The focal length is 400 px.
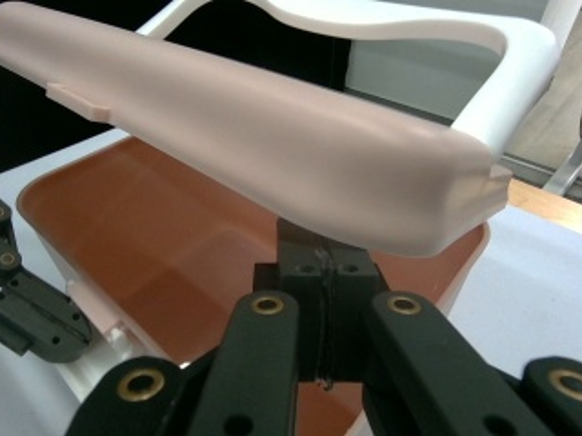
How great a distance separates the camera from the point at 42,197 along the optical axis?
225 millimetres

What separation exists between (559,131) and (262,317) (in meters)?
2.10

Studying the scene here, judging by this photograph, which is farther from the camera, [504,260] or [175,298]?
[504,260]

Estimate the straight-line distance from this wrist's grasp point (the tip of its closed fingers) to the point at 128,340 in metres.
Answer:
0.09

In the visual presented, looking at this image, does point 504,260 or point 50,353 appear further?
point 504,260

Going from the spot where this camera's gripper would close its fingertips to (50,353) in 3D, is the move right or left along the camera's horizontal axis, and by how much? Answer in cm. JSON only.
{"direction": "left", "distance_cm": 10.2}

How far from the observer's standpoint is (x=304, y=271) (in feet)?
0.27

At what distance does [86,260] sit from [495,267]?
0.32 metres

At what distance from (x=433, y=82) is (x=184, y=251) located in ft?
5.31

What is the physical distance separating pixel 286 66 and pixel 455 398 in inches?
55.21

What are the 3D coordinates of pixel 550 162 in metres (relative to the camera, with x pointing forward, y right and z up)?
(1.590, 1.024, 0.220)

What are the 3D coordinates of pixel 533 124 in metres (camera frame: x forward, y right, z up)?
(1.811, 1.094, 0.423)

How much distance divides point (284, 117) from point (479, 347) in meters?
0.27

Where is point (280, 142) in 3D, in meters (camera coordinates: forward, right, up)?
(0.082, -0.002, 0.016)

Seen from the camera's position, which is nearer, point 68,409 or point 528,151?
point 68,409

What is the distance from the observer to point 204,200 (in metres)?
0.34

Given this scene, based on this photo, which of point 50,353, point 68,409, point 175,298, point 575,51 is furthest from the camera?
point 575,51

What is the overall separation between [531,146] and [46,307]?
75.07 inches

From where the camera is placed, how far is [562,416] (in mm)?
50

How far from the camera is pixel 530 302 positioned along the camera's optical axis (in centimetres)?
31.3

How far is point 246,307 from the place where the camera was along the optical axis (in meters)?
0.07

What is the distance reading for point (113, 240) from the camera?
0.28m

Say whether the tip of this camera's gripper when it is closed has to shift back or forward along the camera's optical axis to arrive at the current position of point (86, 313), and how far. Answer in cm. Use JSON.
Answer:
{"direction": "forward", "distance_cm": 4.4}

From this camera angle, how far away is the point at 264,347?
6.0cm

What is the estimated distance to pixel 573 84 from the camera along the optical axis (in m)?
2.13

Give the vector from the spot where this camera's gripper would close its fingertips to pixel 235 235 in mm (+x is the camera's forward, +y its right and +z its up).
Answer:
(254, -57, -10)

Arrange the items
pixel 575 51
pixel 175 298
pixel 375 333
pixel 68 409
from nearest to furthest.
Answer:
1. pixel 375 333
2. pixel 68 409
3. pixel 175 298
4. pixel 575 51
